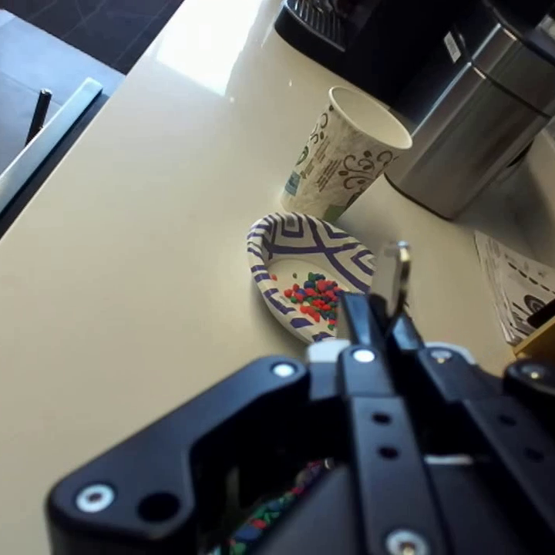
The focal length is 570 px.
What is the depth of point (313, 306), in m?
0.45
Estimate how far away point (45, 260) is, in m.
0.35
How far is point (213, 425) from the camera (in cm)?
10.3
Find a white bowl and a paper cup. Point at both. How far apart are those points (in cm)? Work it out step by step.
White bowl: at (300, 245), depth ≈ 48.7 cm
Paper cup: at (358, 139), depth ≈ 47.2 cm
Gap in the image plane ≈ 9.9 cm
Depth gap = 48.7 − 47.2 = 1.5 cm
Straight-line distance = √(gap in the image plane² + depth gap²) = √(9.9² + 1.5²) = 10.0 cm
